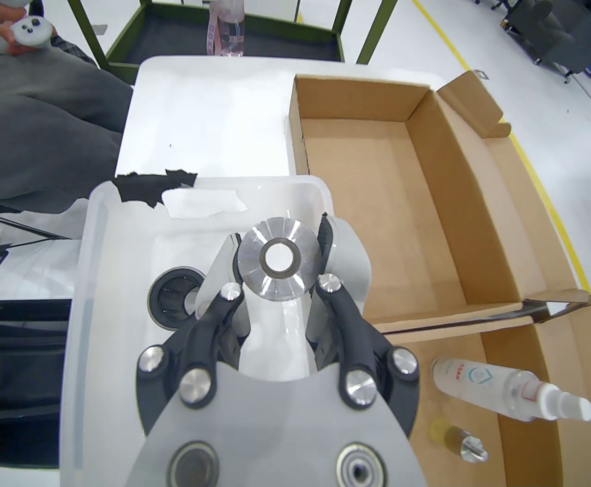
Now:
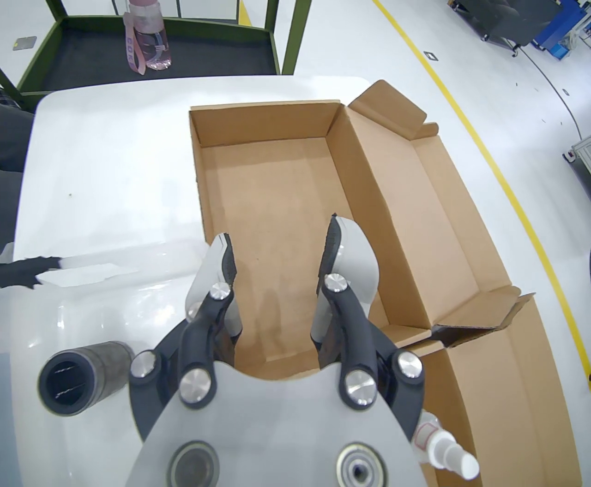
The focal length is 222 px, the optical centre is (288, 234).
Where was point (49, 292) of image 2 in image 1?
[154, 221]
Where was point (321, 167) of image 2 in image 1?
[400, 149]
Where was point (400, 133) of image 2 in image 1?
[475, 128]
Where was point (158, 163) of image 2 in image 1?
[251, 128]
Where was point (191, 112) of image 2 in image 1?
[296, 79]
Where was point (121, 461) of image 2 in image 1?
hidden
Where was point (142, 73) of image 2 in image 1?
hidden
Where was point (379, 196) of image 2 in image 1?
[469, 175]
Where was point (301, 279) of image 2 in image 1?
[382, 249]
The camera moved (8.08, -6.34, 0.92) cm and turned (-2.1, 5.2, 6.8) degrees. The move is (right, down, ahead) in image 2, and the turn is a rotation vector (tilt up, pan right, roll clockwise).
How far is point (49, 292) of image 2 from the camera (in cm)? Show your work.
Match in image 1: (154, 221)
Lens distortion: too large to triangulate
Estimated depth ≈ 21.7 cm
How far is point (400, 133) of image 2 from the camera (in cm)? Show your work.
Match in image 1: (475, 128)
Lens distortion: too large to triangulate
Estimated depth ≈ 39.7 cm
